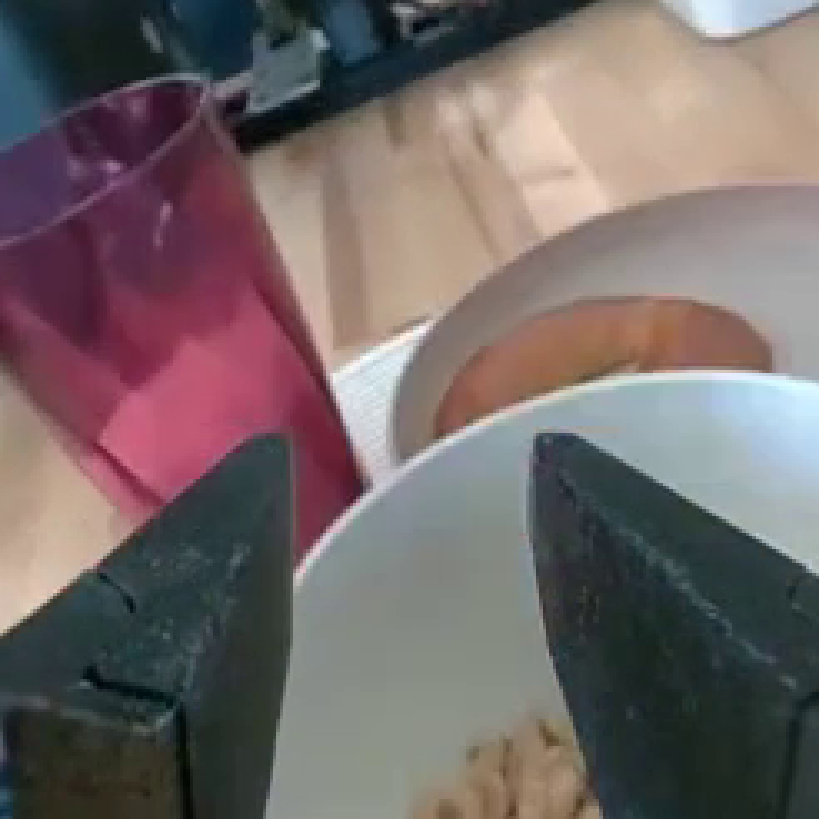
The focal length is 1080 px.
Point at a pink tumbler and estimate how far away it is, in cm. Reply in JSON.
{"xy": [94, 261], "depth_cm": 25.0}
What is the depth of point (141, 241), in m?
0.25
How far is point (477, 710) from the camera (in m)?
0.24
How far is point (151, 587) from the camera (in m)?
0.07
